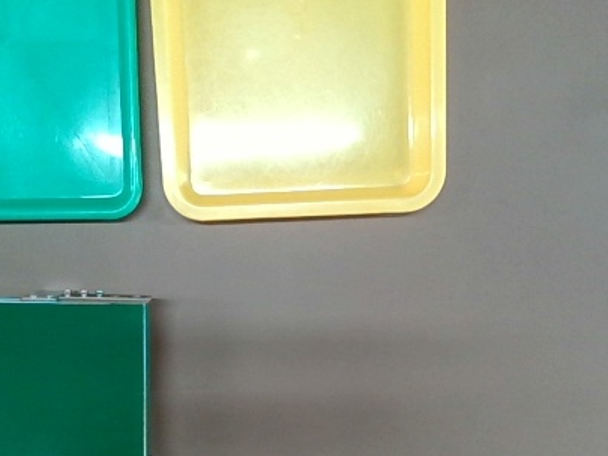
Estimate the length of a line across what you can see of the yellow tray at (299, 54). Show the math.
Actual size ≈ 26.8 cm
Edge pixels: (156, 83), (445, 83)
Size in pixels = 445 - 156 = 289 px
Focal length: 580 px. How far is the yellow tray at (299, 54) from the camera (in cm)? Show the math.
Depth = focal length × actual size / size in pixels = 580 × 26.8 / 289 = 53.8 cm
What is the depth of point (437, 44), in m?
0.530
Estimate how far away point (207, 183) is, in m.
0.571
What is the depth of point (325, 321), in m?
0.586
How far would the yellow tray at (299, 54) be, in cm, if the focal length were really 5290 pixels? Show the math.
Depth = focal length × actual size / size in pixels = 5290 × 26.8 / 289 = 490.6 cm
